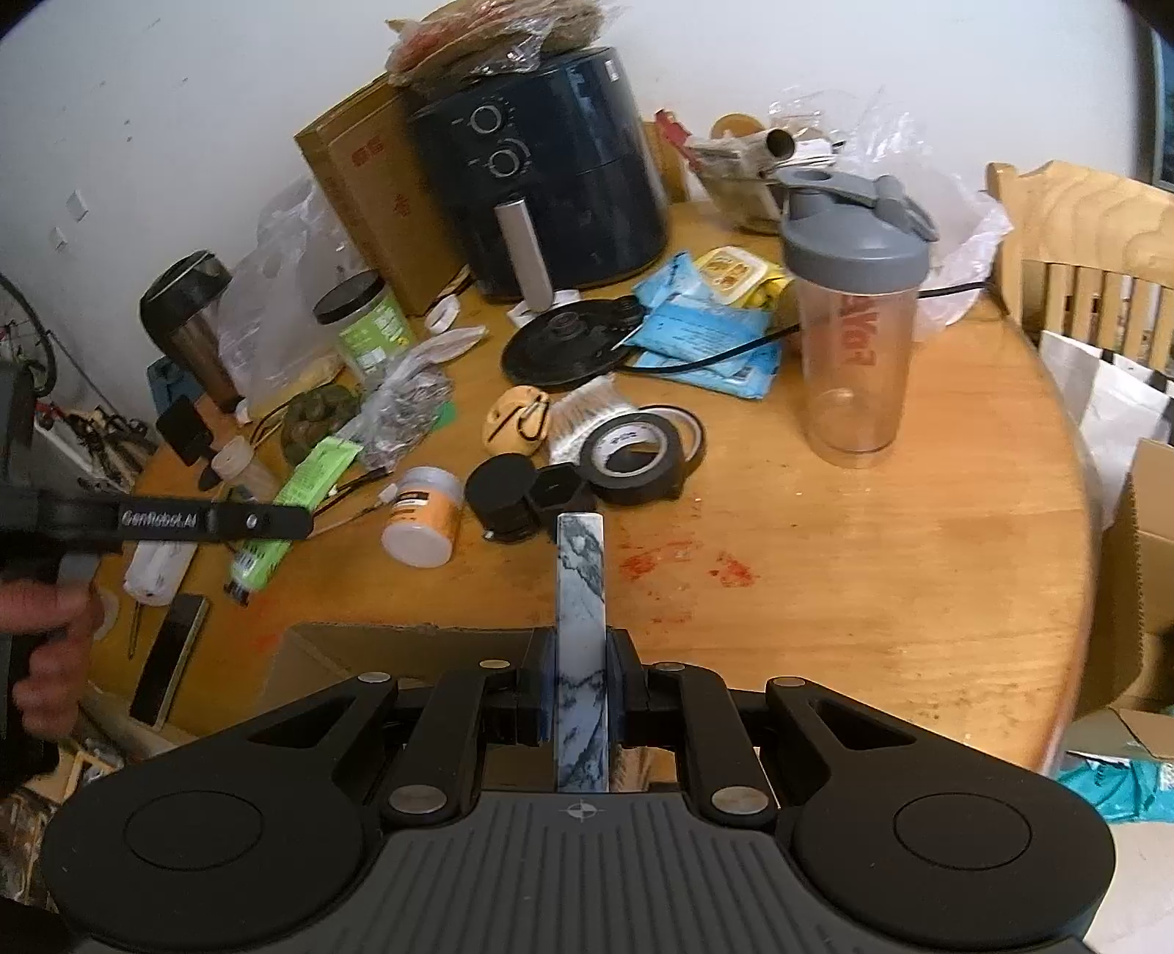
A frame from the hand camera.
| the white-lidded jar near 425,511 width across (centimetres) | 5.3 |
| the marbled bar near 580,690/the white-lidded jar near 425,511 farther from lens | white-lidded jar |
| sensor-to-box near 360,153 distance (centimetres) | 51.3 |
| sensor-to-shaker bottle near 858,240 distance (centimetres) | 23.2 |
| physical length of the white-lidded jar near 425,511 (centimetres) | 7.8 |
